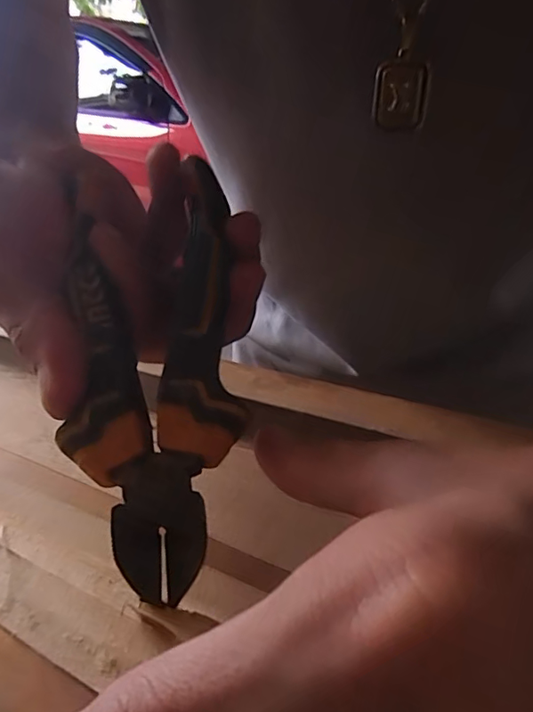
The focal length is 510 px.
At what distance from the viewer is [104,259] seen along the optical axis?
0.168m

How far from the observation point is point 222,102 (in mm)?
230

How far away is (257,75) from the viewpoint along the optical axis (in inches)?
7.90

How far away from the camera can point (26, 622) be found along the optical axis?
0.114 m

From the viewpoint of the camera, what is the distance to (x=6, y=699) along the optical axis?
98mm

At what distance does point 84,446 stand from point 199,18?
6.83 inches

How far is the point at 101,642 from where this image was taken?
0.109 meters

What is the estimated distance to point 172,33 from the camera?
221 millimetres

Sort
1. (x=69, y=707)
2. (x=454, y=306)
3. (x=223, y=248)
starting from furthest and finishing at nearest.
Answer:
(x=454, y=306) > (x=223, y=248) > (x=69, y=707)

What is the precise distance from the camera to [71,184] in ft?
0.599

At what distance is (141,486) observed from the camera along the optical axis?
0.437 feet

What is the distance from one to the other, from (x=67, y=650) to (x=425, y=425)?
0.447ft

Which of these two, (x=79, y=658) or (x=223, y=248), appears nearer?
(x=79, y=658)

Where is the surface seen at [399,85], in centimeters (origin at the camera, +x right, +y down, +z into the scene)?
(3.6, -7.3, 13.9)

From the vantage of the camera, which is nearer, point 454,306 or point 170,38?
point 170,38

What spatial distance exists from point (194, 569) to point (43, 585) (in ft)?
0.123

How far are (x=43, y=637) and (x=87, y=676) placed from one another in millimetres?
15

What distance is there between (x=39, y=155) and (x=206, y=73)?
0.278ft

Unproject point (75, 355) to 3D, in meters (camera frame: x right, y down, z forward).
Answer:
(-0.054, 0.000, 0.144)

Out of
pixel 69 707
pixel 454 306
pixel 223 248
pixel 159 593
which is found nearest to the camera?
pixel 69 707

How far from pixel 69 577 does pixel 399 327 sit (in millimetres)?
276

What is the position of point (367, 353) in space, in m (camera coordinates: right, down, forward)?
(0.072, -0.002, 0.362)

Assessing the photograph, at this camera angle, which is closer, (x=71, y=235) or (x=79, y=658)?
(x=79, y=658)
